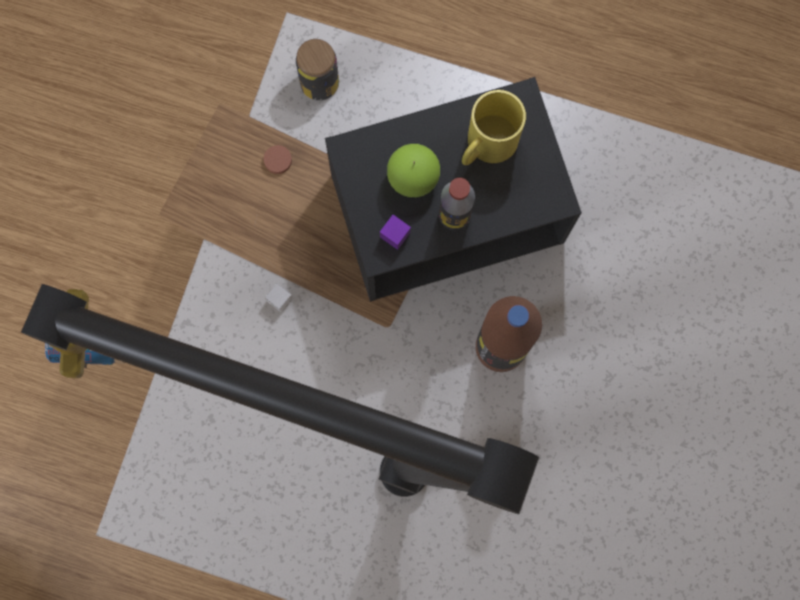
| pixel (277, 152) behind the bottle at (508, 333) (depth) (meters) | 0.32 |
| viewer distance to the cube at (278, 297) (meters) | 2.16 |
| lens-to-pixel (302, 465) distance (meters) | 2.14 |
